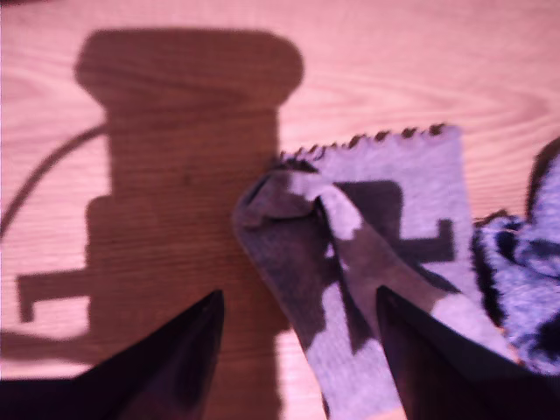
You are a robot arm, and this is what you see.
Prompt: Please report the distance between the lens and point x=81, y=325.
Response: Its depth is about 16.3cm.

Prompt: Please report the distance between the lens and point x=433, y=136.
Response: Its depth is about 18.8cm.

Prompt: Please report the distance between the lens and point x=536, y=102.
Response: Its depth is about 19.7cm.

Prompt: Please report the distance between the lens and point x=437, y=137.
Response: Its depth is about 18.8cm.

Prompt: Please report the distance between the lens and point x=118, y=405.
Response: Its depth is about 7.1cm.

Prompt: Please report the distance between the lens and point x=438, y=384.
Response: Its depth is about 8.9cm.

